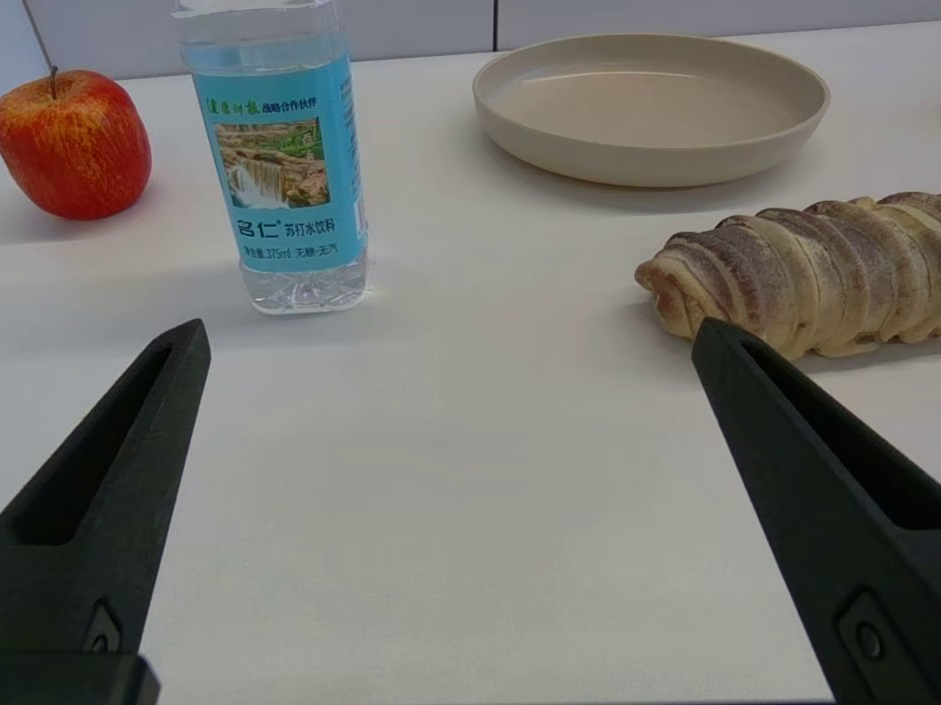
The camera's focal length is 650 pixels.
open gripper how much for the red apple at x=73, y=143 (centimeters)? 7.6cm
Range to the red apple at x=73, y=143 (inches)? 13.4in
